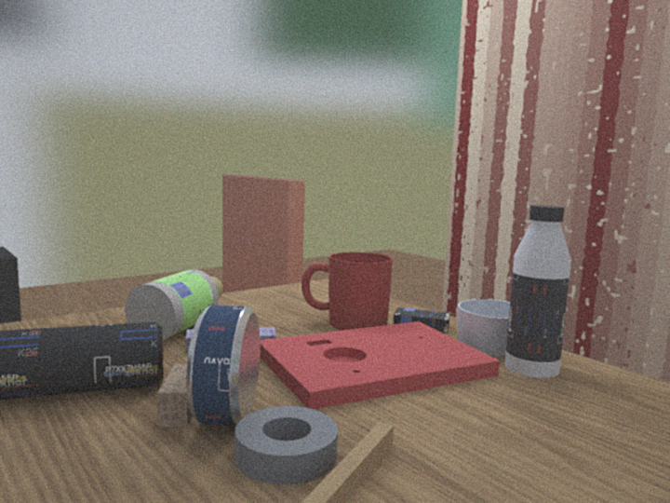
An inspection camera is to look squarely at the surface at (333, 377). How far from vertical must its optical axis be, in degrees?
0
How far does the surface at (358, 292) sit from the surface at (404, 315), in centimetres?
6.8
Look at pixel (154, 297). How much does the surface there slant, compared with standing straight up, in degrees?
0
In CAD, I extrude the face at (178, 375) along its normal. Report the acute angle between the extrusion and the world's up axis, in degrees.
0
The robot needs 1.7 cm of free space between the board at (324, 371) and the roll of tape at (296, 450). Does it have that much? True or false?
true
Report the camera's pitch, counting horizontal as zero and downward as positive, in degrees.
9
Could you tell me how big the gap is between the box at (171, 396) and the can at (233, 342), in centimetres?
0.6
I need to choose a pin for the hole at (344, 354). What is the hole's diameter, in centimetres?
4.1
